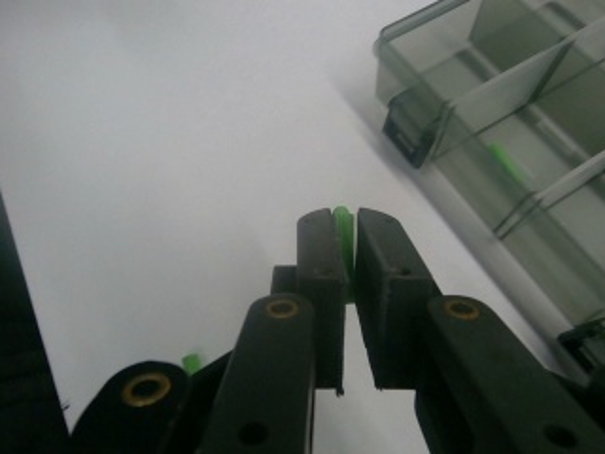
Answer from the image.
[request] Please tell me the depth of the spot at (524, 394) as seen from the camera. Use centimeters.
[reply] Approximately 5.1 centimeters
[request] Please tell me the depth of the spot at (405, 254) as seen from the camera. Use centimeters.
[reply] Approximately 8.4 centimeters
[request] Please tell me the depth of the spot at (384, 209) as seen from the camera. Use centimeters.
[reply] Approximately 19.4 centimeters
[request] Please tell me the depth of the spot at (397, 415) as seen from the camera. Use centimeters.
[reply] Approximately 16.1 centimeters
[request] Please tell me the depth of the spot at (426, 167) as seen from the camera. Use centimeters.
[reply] Approximately 19.9 centimeters
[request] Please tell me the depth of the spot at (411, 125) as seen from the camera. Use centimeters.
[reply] Approximately 17.8 centimeters
